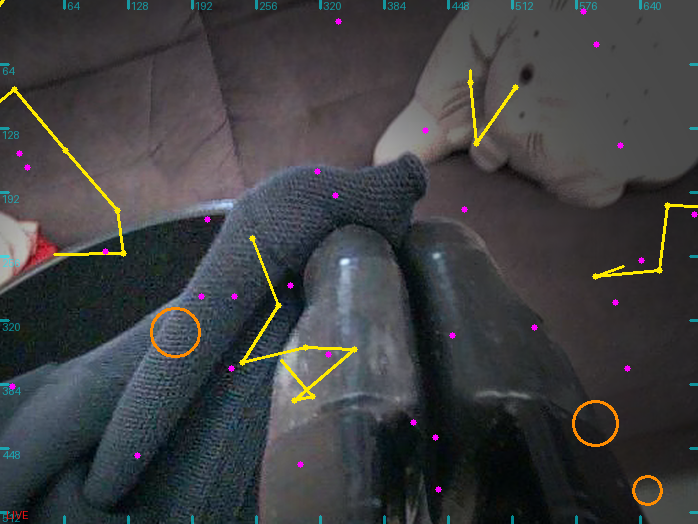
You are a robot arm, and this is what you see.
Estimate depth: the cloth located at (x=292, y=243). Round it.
0.09 m
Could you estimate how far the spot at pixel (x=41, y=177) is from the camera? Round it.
0.98 m
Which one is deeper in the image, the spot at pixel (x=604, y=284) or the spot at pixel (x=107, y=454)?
the spot at pixel (x=604, y=284)
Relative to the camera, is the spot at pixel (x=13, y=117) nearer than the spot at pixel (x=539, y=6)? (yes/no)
no
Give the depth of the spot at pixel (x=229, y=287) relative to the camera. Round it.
0.09 m
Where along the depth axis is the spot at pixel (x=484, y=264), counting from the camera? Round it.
0.08 m
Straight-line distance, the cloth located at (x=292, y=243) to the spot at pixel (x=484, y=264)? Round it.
0.03 m
